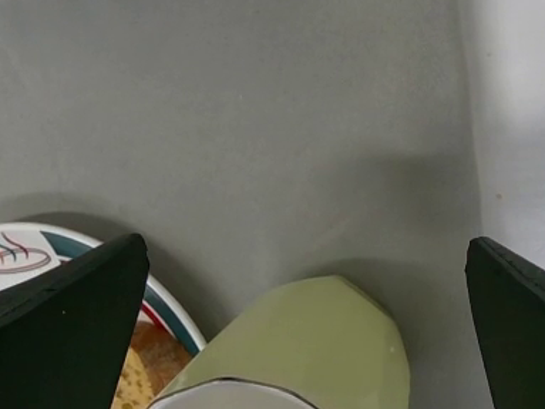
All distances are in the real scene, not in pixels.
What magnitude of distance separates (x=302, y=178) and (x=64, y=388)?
154 mm

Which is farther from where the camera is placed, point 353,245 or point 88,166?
point 88,166

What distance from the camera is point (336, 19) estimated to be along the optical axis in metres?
0.226

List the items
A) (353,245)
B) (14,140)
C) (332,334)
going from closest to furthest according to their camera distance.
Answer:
1. (332,334)
2. (353,245)
3. (14,140)

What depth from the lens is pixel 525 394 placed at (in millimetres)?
100

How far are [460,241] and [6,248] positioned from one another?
22.2 cm

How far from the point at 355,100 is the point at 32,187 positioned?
175 millimetres

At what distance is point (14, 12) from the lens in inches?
10.85

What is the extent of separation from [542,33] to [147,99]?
0.176 metres

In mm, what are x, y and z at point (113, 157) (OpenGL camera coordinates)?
(-77, 23, -279)

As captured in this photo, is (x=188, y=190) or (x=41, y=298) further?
(x=188, y=190)

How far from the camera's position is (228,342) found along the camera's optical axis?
184mm

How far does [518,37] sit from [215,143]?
0.139 metres

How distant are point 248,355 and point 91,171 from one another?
153mm

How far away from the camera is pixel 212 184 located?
265 millimetres

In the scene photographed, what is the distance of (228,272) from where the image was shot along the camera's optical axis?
0.896ft

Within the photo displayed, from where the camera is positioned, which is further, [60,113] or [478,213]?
[60,113]

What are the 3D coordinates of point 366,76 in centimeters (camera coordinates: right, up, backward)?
(3.9, 5.3, -22.8)

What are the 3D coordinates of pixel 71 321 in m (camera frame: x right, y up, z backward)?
(-0.039, -0.023, -0.115)

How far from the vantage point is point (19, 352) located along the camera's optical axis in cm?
9.7

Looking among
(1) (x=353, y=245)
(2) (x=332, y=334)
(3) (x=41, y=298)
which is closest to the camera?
(3) (x=41, y=298)

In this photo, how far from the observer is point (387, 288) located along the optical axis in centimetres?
24.7

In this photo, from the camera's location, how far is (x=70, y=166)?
28.8 cm
